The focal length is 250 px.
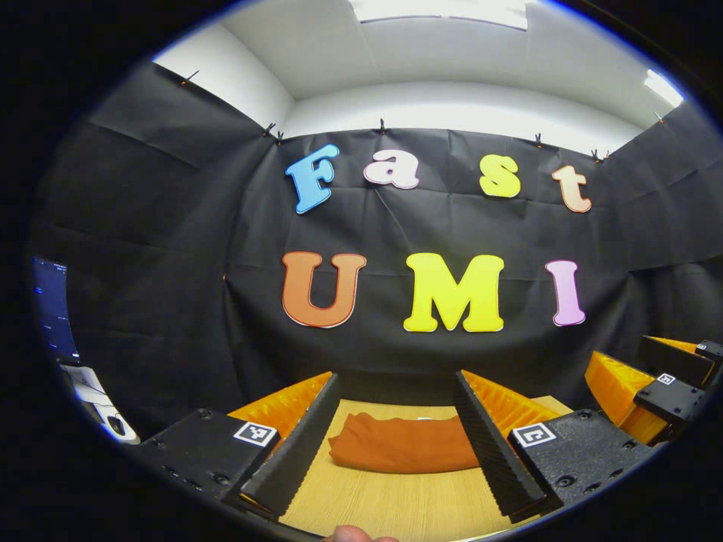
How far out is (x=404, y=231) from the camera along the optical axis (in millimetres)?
849

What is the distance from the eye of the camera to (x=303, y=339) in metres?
0.861

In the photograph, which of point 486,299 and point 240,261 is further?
point 240,261

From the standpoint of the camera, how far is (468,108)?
94.8 cm

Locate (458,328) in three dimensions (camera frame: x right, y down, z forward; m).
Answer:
(0.320, 0.222, 0.740)

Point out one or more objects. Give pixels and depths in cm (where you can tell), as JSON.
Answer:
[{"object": "orange garment", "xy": [398, 452], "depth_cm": 49.2}, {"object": "light wooden bench", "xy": [390, 504]}]

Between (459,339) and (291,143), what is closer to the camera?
(459,339)

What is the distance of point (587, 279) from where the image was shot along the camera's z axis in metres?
0.636

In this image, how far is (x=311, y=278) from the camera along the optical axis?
2.940 ft

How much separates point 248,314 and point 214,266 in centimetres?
29.4

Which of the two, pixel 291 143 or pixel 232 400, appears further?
pixel 291 143

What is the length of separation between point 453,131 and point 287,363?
4.431ft

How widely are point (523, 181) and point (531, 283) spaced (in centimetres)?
48.7

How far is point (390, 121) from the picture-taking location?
3.386 feet

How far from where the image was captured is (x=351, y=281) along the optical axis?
0.857 meters

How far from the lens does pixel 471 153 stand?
33.03 inches

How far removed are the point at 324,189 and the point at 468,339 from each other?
0.861 metres

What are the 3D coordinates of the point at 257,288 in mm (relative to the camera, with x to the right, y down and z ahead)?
(-439, 80, 941)
